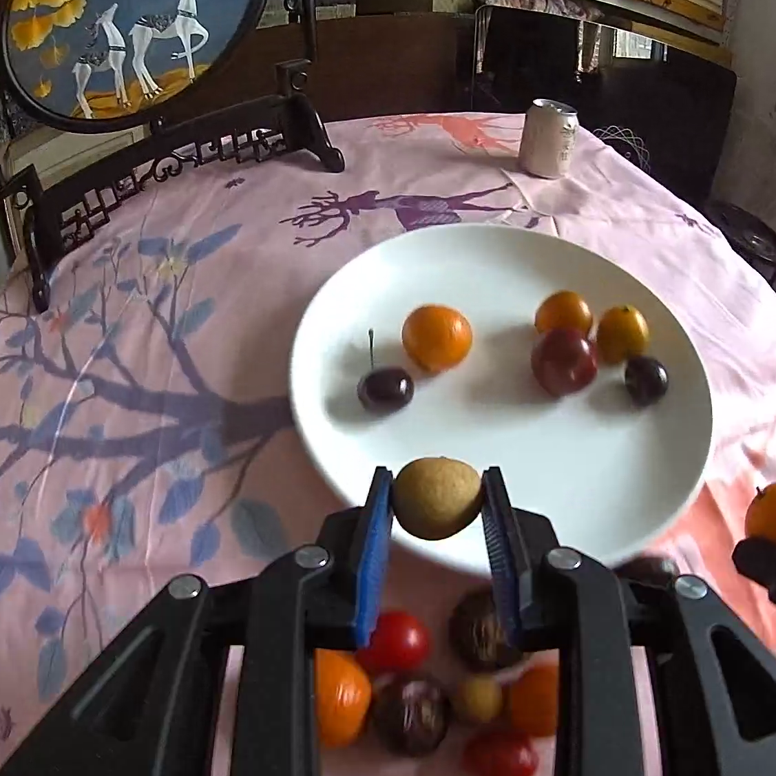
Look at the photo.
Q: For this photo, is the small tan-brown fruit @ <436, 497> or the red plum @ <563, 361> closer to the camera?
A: the small tan-brown fruit
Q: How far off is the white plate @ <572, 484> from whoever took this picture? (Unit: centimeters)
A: roughly 21.6 centimeters
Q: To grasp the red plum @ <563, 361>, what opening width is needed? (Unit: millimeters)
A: roughly 35 millimeters
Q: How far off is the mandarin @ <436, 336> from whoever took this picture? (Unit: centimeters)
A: roughly 23.2 centimeters
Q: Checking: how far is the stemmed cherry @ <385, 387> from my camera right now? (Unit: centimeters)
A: roughly 22.0 centimeters
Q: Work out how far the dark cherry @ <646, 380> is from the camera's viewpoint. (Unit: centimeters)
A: roughly 23.8 centimeters
